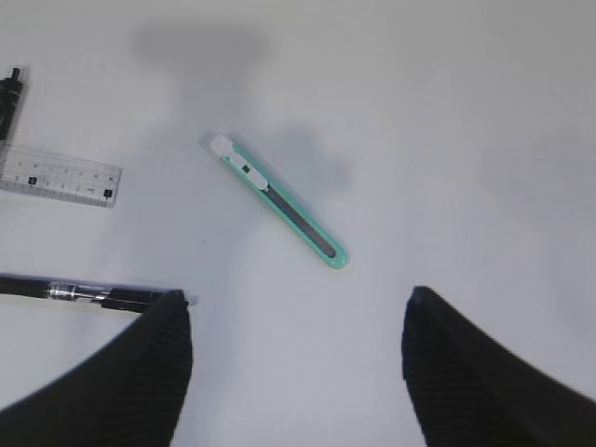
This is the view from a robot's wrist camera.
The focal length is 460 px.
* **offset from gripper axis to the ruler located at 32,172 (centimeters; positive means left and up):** +17.9, -3.9
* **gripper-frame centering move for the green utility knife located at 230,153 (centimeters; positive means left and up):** +4.2, -2.6
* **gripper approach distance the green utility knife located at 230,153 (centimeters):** 20.9
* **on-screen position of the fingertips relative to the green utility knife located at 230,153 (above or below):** below
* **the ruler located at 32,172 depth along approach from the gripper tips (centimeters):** 20.7
